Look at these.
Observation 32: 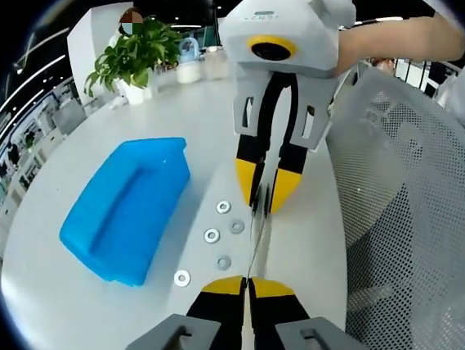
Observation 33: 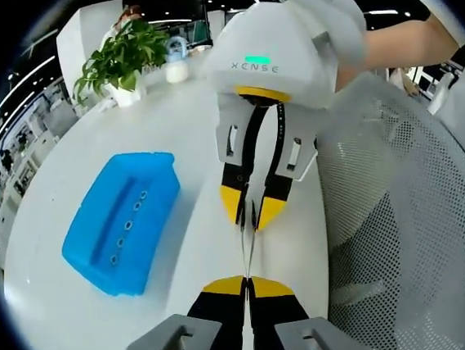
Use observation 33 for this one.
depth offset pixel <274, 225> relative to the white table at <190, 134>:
-142 mm.
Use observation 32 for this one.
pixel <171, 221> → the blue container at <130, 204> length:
76 mm.
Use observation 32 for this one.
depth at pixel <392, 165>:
141 mm.
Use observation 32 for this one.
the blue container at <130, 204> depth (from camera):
204 mm.
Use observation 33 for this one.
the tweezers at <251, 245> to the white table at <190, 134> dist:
241 mm.
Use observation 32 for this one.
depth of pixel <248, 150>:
153 mm.
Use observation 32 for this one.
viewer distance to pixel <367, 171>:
176 mm.
